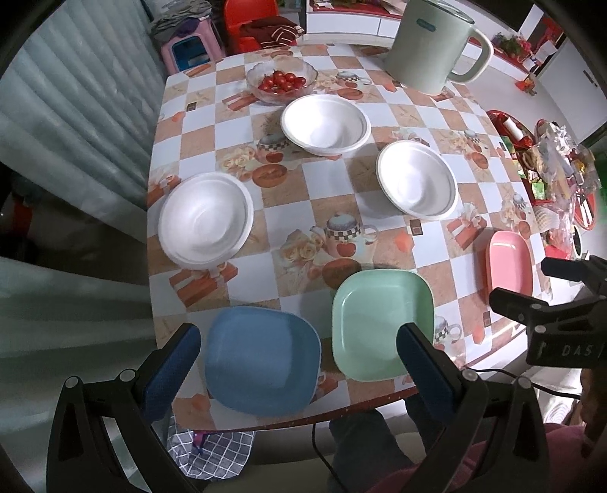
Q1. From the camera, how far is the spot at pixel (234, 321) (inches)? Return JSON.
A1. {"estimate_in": 10.9}

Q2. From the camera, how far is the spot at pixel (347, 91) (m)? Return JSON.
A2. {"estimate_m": 0.354}

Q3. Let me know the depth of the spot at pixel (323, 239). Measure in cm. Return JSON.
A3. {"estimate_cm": 30.2}

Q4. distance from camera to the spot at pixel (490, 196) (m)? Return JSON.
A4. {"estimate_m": 0.316}

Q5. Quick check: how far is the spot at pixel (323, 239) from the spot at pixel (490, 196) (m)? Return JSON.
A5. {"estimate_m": 0.340}

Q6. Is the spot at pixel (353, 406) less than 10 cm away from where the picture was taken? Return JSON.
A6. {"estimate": false}

